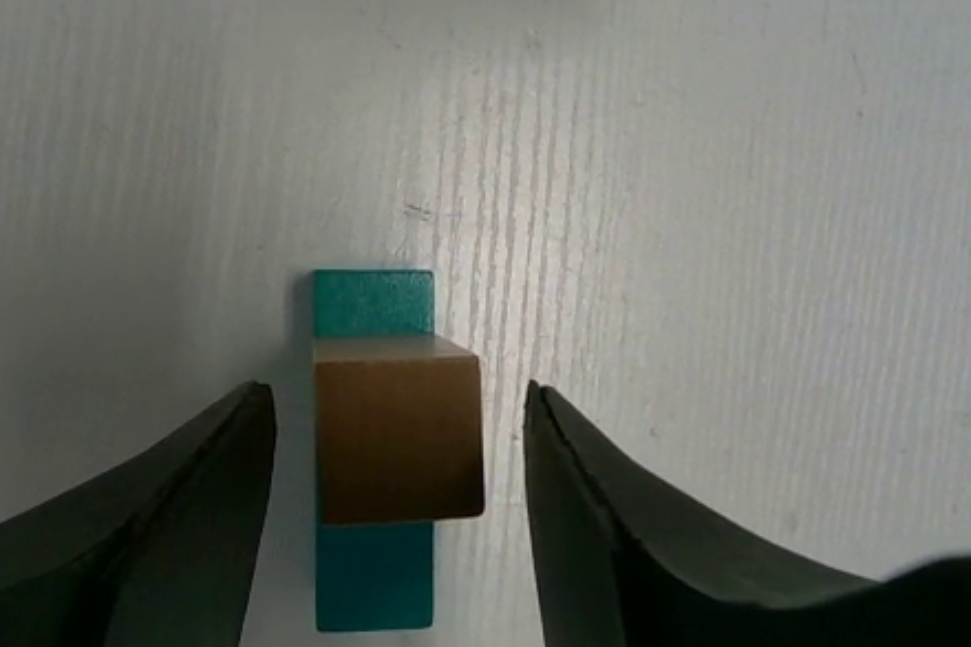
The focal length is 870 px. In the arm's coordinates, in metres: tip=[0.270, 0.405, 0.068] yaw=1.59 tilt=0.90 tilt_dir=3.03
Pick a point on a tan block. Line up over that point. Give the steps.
Tan block: at (396, 396)
Going straight down, the gripper lands at: (396, 405)
Error right in the picture ≈ -0.003 m
Error up in the picture ≈ 0.003 m
Picture right, in the arm's axes = (cos(yaw), sin(yaw)) = (cos(1.59), sin(1.59)) = (-0.019, 1.000)
Picture up, in the arm's axes = (-sin(yaw), cos(yaw)) = (-1.000, -0.019)
Move = error right · picture right + error up · picture up = -0.003 · (-0.019, 1.000) + 0.003 · (-1.000, -0.019) = (-0.003, -0.003) m
Goal = tip + move = (0.270, 0.405) + (-0.003, -0.003) = (0.267, 0.402) m
Distance to move = √((-0.003)² + (-0.003)²) = 0.004 m
Lined up before the move (within 0.02 m)? 0.004 < 0.02, so yes
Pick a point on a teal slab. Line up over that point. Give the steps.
Teal slab: at (371, 570)
Going straight down, the gripper lands at: (396, 405)
Error right in the picture ≈ -0.001 m
Error up in the picture ≈ -0.038 m
Picture right, in the arm's axes = (cos(yaw), sin(yaw)) = (cos(1.59), sin(1.59)) = (-0.019, 1.000)
Picture up, in the arm's axes = (-sin(yaw), cos(yaw)) = (-1.000, -0.019)
Move = error right · picture right + error up · picture up = -0.001 · (-0.019, 1.000) + (-0.038) · (-1.000, -0.019) = (0.038, 0.000) m
Goal = tip + move = (0.270, 0.405) + (0.038, 0.000) = (0.308, 0.405) m
Distance to move = √(0.038² + 0.000²) = 0.038 m
Lined up before the move (within 0.02 m)? 0.038 ≥ 0.02, so no
